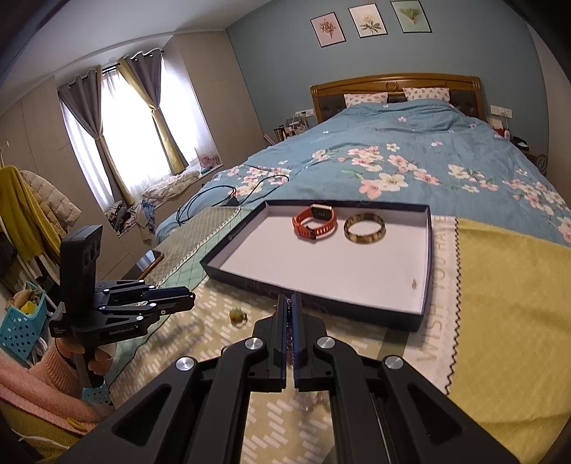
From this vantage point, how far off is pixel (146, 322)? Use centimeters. 17.4 centimeters
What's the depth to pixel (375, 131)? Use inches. 39.4 inches
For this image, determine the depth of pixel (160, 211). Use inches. 76.1 inches
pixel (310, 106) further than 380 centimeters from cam No
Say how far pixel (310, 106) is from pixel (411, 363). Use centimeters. 267.3 centimeters
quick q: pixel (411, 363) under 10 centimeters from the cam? No
